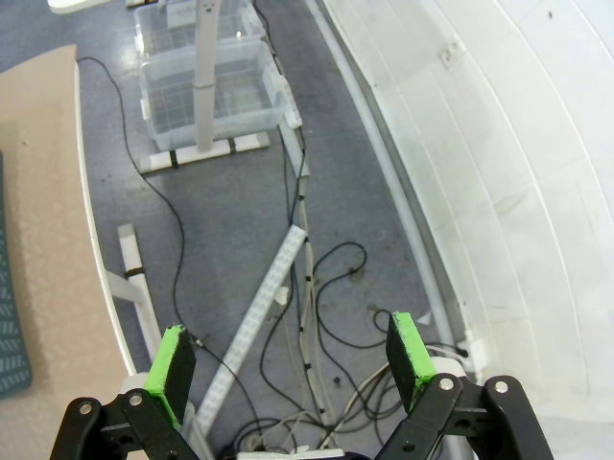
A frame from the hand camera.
Do you think the surface at (594, 131) or the surface at (516, 110) is closer to the camera? Reply in plain English. Of the surface at (516, 110) and the surface at (594, 131), the one nearer the lens is the surface at (594, 131).
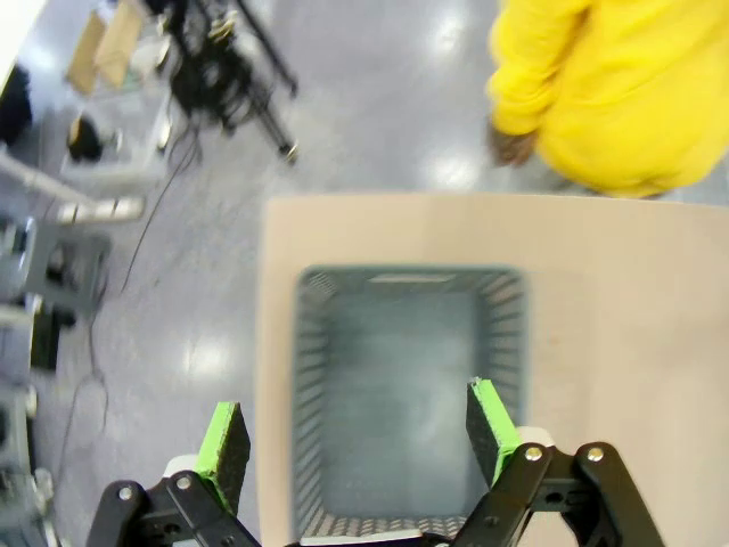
Do you think the surface at (147, 463) or the surface at (277, 25) is closer to the camera? Reply in plain English. Of the surface at (277, 25) and the surface at (147, 463), the one nearer the lens is the surface at (147, 463).
